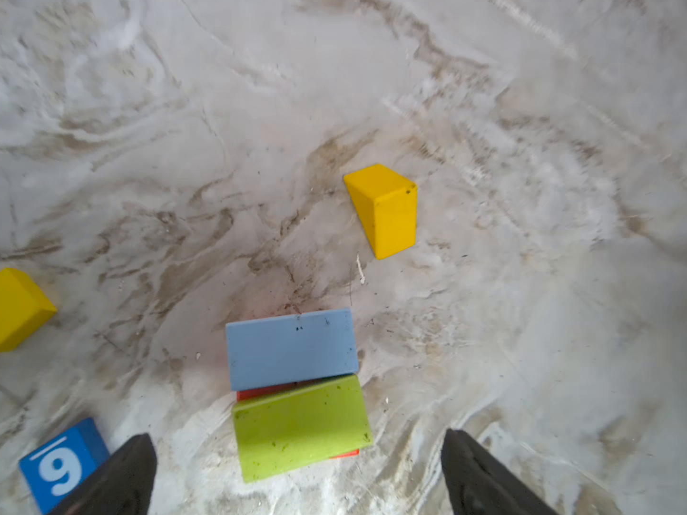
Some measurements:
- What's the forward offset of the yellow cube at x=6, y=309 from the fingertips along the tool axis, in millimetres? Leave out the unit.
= 82
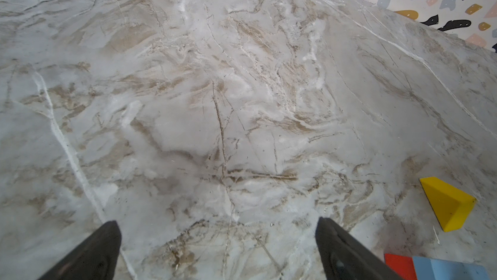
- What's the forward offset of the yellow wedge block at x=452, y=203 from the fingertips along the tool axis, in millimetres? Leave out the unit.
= 98
